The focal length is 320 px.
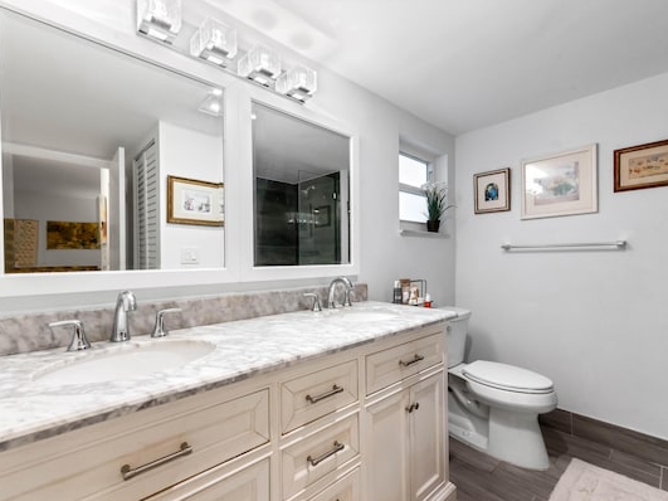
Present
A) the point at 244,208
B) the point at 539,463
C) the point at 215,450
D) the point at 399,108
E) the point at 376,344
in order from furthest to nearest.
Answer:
the point at 399,108, the point at 539,463, the point at 244,208, the point at 376,344, the point at 215,450

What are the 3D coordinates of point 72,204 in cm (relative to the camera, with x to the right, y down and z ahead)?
(-84, -15, 104)

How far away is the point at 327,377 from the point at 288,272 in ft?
2.26

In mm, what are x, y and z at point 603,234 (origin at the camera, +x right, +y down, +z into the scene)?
(1723, -97, 2021)

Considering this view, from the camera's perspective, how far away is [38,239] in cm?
98

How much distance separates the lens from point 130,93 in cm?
117

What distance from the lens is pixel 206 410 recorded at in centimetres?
71

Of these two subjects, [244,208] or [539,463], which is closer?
[244,208]

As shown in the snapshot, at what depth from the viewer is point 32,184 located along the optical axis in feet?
3.21

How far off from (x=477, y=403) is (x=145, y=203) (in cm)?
211

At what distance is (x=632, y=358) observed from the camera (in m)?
1.89

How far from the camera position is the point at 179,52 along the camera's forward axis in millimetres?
1252

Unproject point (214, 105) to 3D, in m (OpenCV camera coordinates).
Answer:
(-0.50, -0.60, 1.35)

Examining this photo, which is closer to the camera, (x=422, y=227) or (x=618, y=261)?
(x=618, y=261)

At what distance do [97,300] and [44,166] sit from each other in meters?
0.44

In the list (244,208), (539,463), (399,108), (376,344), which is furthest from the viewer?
(399,108)

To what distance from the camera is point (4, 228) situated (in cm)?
92

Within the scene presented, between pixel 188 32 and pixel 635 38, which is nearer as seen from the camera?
pixel 188 32

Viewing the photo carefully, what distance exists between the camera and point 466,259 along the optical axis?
267 cm

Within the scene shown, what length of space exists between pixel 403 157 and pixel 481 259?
40.9 inches

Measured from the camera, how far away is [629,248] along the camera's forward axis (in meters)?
1.92

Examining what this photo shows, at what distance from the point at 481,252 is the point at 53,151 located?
263cm

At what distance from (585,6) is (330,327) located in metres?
1.69
